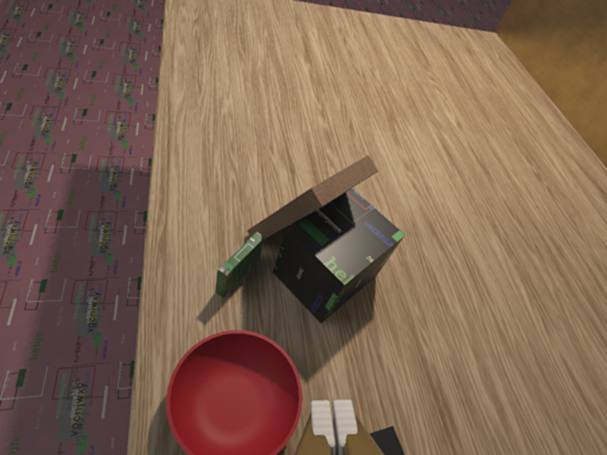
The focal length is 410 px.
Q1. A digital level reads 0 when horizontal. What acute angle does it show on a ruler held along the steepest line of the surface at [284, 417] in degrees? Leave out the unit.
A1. 51

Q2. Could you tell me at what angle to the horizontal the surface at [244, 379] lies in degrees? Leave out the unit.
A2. 0

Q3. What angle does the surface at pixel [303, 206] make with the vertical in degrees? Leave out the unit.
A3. 0

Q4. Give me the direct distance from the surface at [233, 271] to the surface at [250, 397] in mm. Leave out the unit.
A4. 117

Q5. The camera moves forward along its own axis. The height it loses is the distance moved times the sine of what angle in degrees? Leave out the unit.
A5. 50

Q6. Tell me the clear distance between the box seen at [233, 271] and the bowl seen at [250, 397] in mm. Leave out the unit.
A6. 49

